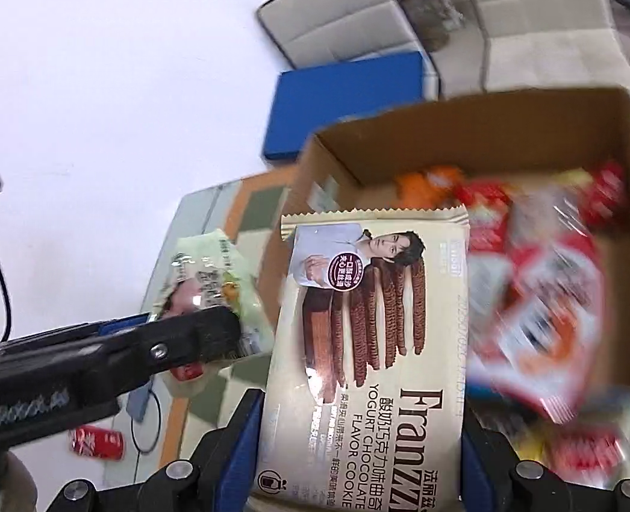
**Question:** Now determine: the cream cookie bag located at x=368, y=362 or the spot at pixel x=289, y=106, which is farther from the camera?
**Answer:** The spot at pixel x=289, y=106.

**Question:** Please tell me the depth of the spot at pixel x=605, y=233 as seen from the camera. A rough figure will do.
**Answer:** 0.27 meters.

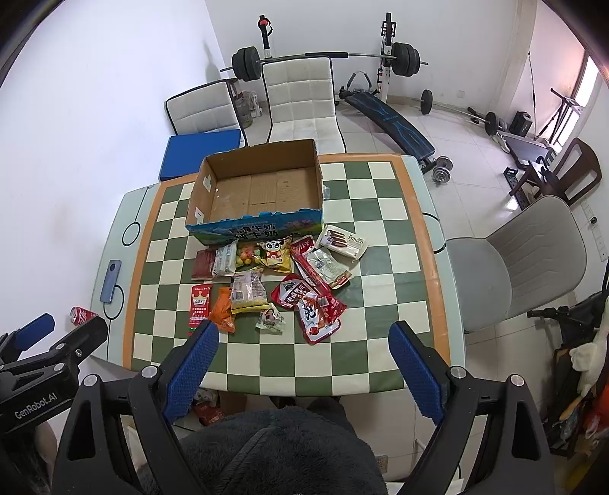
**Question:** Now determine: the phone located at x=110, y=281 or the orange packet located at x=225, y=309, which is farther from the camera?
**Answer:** The phone.

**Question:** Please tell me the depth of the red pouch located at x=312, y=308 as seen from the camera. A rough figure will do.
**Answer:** 0.51 meters.

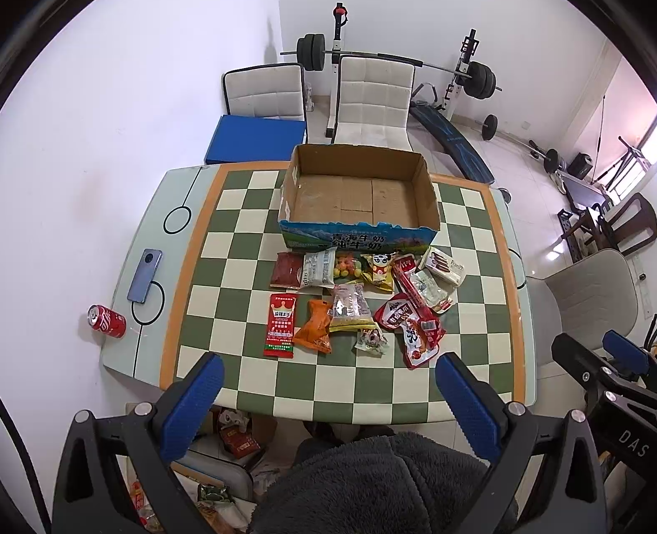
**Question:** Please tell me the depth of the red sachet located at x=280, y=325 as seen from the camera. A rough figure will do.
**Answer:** 0.52 meters.

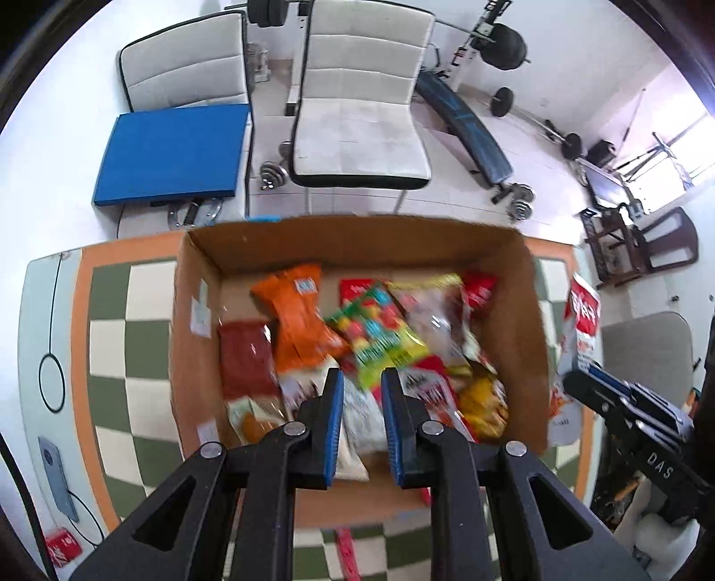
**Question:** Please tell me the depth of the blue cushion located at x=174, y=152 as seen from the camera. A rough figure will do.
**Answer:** 0.55 meters.

